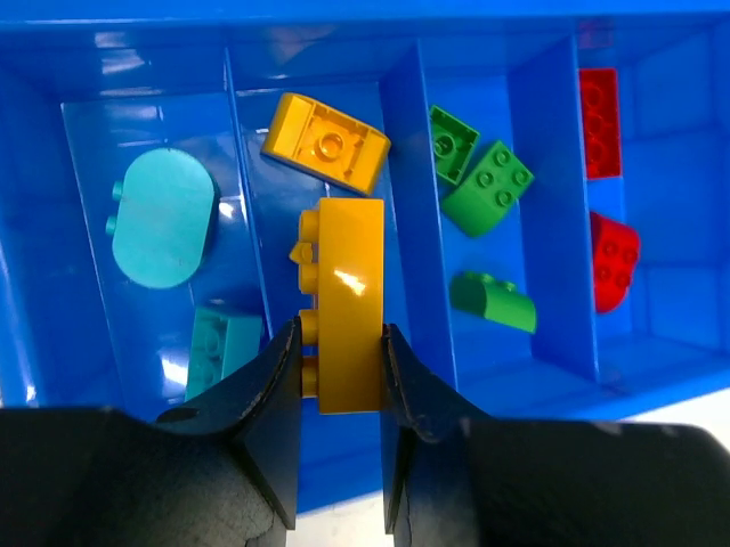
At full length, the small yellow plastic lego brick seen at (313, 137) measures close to 2.4in.
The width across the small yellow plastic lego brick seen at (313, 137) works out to 1.3in.
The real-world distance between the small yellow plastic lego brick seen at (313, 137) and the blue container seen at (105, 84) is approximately 3.7in.
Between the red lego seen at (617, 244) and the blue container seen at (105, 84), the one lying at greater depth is the red lego.
